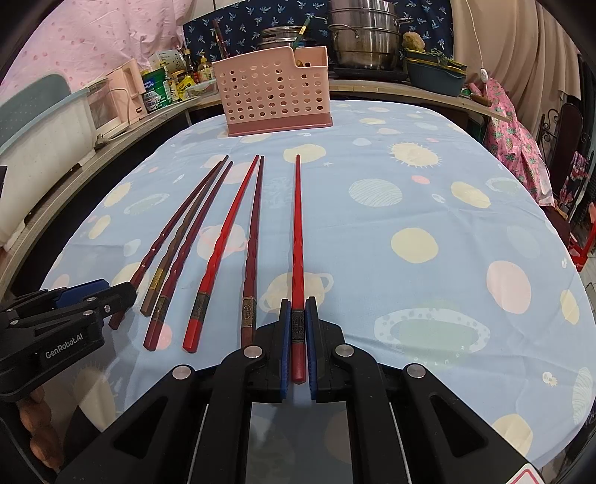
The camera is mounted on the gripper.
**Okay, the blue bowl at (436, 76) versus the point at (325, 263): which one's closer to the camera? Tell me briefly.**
the point at (325, 263)

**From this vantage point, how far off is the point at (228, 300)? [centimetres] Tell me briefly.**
The depth is 13.8 cm.

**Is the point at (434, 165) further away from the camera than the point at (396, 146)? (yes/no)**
No

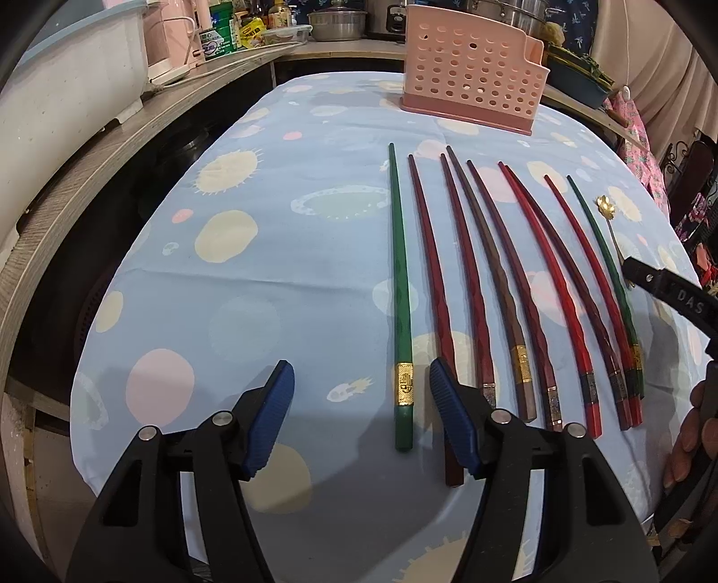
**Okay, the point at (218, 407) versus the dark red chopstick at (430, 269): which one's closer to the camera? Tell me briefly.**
the point at (218, 407)

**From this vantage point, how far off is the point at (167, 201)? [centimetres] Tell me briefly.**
The depth is 19.7 cm.

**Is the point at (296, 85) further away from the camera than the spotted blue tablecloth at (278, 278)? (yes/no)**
Yes

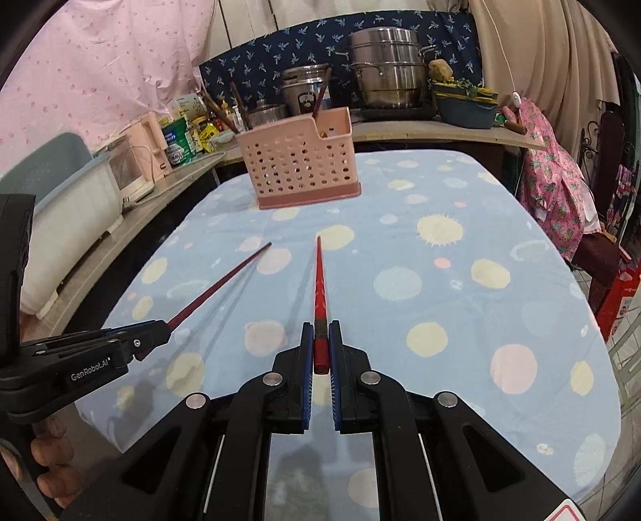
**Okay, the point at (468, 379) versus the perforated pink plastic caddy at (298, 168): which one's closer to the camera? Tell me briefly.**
the point at (468, 379)

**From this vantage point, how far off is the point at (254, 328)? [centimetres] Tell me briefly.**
The depth is 23.5 cm.

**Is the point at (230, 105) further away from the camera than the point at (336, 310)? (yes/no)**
Yes

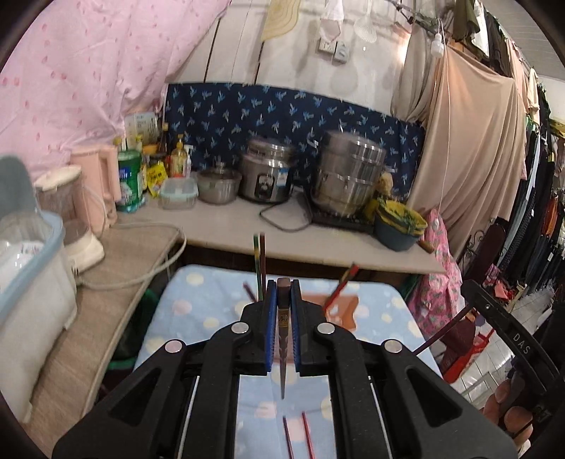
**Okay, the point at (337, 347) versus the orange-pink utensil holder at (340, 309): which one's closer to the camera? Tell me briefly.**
the point at (337, 347)

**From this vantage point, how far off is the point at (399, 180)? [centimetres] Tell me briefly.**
The depth is 103.4 cm.

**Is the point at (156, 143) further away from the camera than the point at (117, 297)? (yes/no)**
Yes

